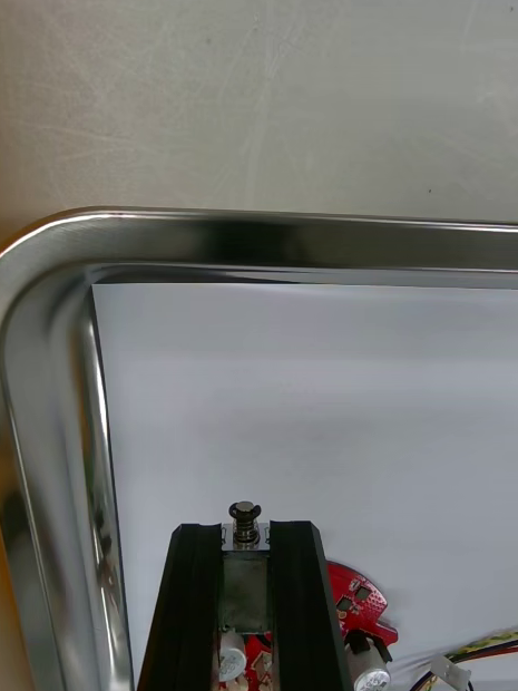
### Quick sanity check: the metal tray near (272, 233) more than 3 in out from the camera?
yes

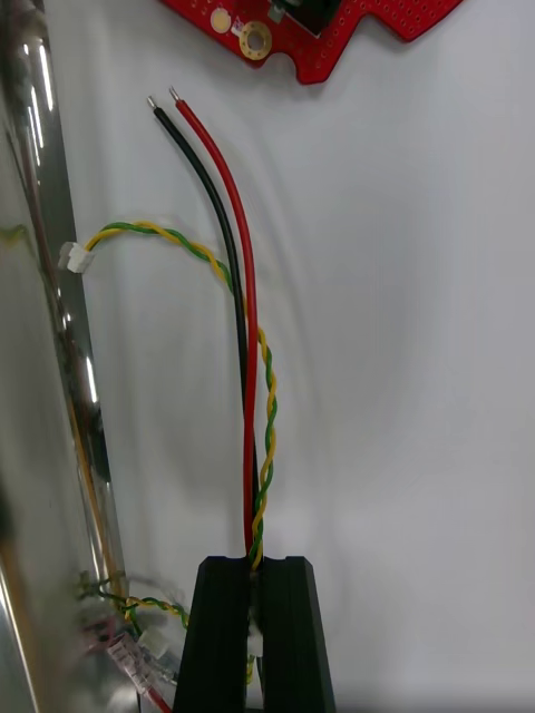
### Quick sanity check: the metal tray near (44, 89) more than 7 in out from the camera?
no

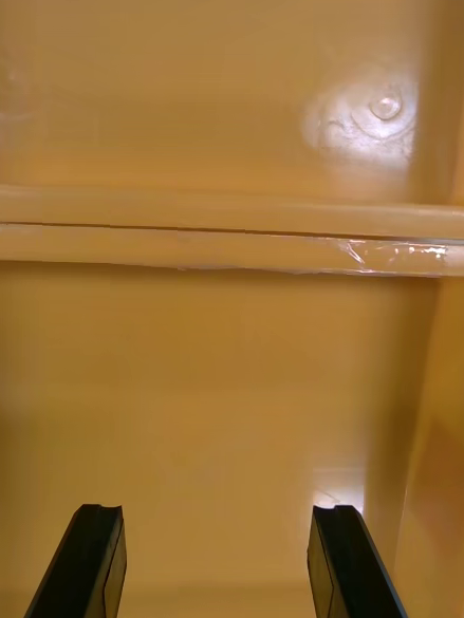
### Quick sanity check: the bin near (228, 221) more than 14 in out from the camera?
no

